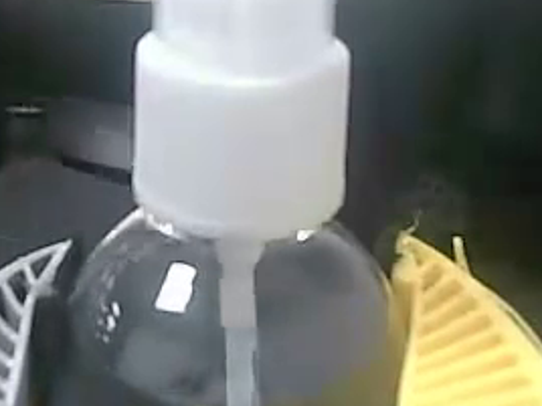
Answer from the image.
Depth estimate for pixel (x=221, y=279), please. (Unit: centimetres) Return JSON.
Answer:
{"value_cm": 10.4}
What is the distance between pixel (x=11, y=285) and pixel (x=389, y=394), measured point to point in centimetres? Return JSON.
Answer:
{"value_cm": 4.6}
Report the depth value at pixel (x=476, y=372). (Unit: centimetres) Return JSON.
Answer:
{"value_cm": 10.4}
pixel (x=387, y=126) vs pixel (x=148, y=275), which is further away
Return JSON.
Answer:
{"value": "pixel (x=387, y=126)"}
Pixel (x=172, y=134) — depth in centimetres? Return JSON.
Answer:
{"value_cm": 10.0}
